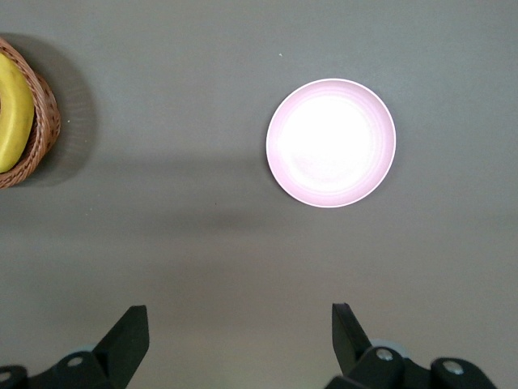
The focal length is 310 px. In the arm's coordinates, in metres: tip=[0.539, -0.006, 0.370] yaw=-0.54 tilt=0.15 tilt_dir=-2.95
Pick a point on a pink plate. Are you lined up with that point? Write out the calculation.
Pink plate: pixel (332, 137)
Going straight down, the gripper lands at: (276, 184)
Gap right in the picture ≈ 0.088 m
Gap up in the picture ≈ 0.076 m
Picture right, in the arm's axes = (cos(yaw), sin(yaw)) = (cos(-0.54), sin(-0.54)) = (0.858, -0.514)
Picture up, in the arm's axes = (-sin(yaw), cos(yaw)) = (0.514, 0.858)
Move = gap right * picture right + gap up * picture up = 0.088 * (0.858, -0.514) + 0.076 * (0.514, 0.858) = (0.115, 0.020) m
Target = tip + move = (0.539, -0.006) + (0.115, 0.020) = (0.654, 0.014) m
Length of the move = sqrt(0.115^2 + 0.020^2) = 0.117 m
Lined up (within 0.02 m)? 0.117 >= 0.02, so no
